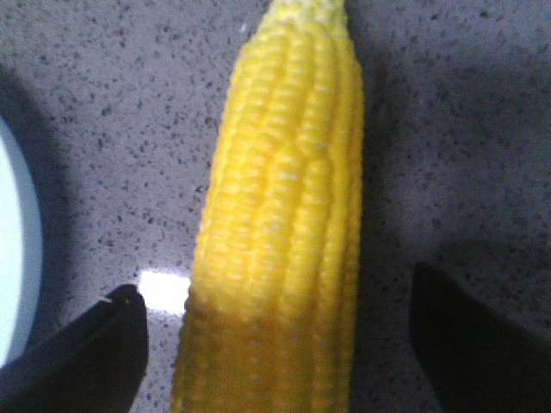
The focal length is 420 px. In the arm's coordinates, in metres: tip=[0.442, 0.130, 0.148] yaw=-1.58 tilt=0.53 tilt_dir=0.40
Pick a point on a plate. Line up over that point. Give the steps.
Plate: at (20, 215)
Where the gripper would land: (283, 312)
Gap right in the image ≈ -0.097 m
Gap up in the image ≈ 0.032 m
Image right, in the arm's axes = (cos(yaw), sin(yaw)) = (cos(-1.58), sin(-1.58)) = (-0.009, -1.000)
Image up, in the arm's axes = (-sin(yaw), cos(yaw)) = (1.000, -0.009)
Move = gap right · image right + gap up · image up = -0.097 · (-0.009, -1.000) + 0.032 · (1.000, -0.009) = (0.033, 0.097) m
Target = tip + move = (0.442, 0.130) + (0.033, 0.097) = (0.475, 0.227) m
Length of the move = √(0.033² + 0.097²) = 0.102 m
Lined up before moving (within 0.02 m)? 0.102 ≥ 0.02, so no
